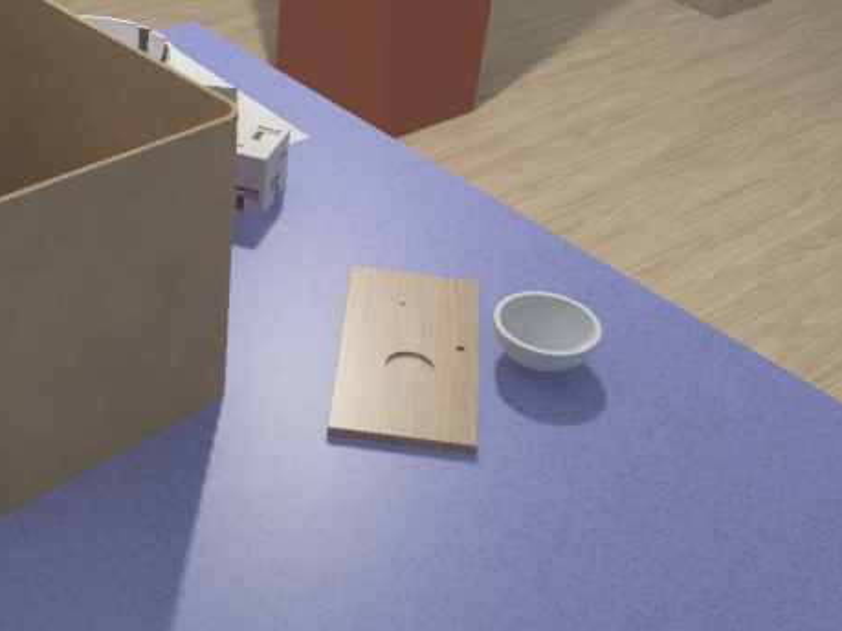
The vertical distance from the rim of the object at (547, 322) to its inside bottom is 3.1cm.
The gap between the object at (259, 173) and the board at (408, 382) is 11.4cm.
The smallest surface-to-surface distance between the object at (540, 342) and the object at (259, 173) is 25.1cm.
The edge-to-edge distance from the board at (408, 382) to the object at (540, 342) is 1.6cm.
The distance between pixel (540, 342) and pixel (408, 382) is 13.1cm.
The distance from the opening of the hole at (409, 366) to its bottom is 0.3cm.
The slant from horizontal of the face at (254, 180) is 89°.
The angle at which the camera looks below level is 35°.
